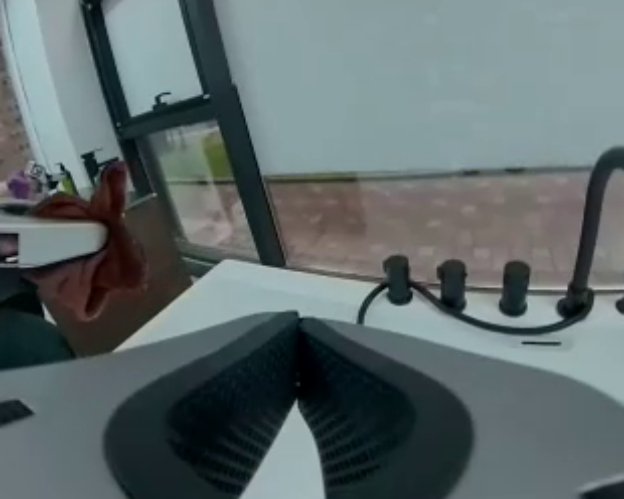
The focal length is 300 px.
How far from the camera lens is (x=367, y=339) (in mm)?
98

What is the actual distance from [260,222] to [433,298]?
0.908 m

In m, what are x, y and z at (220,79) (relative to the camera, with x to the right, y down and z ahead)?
(-0.353, -0.630, 0.996)

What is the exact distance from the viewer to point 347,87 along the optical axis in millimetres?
861

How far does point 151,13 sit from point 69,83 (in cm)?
67.4

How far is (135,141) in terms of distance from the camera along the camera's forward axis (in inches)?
63.08

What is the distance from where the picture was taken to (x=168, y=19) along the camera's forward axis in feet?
3.203

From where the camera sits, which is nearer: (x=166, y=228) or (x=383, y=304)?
(x=383, y=304)

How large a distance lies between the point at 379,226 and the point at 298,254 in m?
0.444

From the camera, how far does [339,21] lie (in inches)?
29.14

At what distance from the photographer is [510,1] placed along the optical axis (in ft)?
1.698

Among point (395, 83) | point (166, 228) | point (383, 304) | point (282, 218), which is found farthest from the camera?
point (282, 218)

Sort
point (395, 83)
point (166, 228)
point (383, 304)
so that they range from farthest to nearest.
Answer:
point (166, 228) → point (395, 83) → point (383, 304)

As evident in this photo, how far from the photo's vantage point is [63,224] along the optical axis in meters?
0.198

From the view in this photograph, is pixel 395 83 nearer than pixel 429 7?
No

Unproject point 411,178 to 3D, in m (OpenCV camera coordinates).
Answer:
(0.327, -0.223, 0.947)

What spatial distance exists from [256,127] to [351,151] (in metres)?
0.407

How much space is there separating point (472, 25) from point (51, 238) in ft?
3.078

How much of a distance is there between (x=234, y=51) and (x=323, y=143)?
0.503 meters

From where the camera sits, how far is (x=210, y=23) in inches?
34.91

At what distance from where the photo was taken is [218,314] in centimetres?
68.0

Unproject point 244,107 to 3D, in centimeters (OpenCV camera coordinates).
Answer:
(-27.1, -55.1, 108.9)

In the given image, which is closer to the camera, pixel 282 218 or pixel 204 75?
pixel 204 75
